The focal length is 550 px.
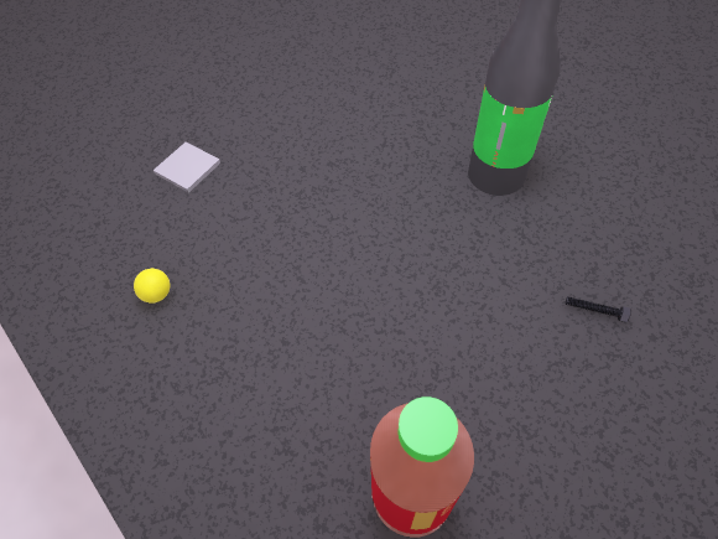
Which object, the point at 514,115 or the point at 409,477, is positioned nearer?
the point at 409,477

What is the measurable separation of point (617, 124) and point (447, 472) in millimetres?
492

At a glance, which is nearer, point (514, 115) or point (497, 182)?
point (514, 115)

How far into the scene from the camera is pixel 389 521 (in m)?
0.38

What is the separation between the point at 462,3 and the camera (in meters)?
0.77

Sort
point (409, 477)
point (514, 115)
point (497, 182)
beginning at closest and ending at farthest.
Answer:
point (409, 477) → point (514, 115) → point (497, 182)

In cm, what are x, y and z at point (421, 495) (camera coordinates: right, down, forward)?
(3.4, 12.3, 30.5)

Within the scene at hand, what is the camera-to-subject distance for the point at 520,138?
1.677ft

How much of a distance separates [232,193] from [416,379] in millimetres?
281

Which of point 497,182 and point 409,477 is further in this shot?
point 497,182

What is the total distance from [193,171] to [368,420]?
333mm

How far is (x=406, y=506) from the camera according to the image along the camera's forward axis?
0.32 meters

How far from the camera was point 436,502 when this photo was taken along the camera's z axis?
0.31 metres

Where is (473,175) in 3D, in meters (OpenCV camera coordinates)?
(0.119, -0.098, 0.578)

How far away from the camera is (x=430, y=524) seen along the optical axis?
364 mm

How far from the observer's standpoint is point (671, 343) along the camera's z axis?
1.581 feet

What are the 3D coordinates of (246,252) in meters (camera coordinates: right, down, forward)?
(-0.112, -0.017, 0.548)

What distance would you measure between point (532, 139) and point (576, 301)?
15.5cm

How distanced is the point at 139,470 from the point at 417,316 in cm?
26.4

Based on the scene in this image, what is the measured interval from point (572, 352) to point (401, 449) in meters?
0.24

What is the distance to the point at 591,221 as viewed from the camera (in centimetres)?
55.6

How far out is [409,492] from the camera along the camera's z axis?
30.6 cm

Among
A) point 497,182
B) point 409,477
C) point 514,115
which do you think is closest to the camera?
point 409,477
